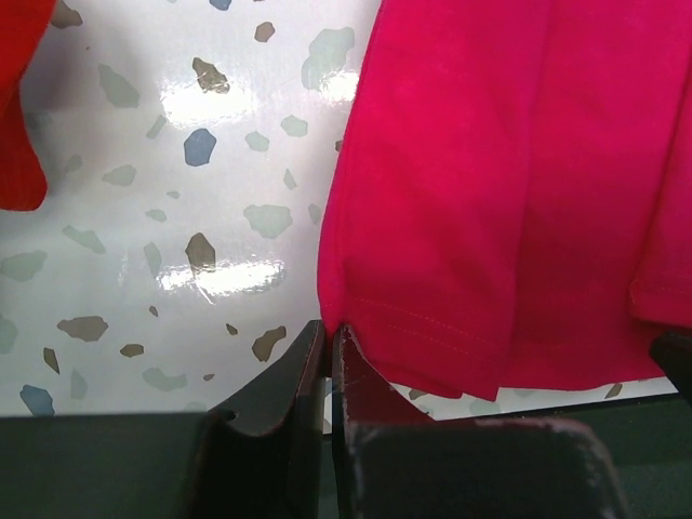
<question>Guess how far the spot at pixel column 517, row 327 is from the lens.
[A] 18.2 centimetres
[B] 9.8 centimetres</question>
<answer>A</answer>
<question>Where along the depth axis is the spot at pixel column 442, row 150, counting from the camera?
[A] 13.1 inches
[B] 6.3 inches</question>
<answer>B</answer>
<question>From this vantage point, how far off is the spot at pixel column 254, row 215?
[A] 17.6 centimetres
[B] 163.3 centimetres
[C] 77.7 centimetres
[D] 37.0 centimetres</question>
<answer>A</answer>
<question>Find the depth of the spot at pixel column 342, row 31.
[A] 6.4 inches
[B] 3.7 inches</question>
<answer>A</answer>
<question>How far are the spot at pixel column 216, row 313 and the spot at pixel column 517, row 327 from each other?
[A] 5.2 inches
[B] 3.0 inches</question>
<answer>A</answer>
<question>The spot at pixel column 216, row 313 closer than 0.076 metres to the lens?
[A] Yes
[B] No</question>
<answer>B</answer>
